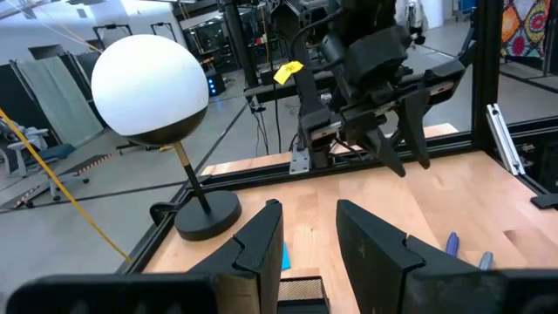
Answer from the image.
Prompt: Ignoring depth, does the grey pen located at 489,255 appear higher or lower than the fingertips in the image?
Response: lower

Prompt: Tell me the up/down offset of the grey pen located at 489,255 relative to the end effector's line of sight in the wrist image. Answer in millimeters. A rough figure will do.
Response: 205 down

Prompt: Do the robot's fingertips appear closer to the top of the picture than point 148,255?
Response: yes

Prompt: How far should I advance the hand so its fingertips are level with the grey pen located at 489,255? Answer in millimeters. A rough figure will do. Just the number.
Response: 226

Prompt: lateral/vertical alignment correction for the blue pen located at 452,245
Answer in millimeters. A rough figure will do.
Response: 243 to the right, 206 down

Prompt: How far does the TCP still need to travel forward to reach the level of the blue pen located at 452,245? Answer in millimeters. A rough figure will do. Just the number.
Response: 252

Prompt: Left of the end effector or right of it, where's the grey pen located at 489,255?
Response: right

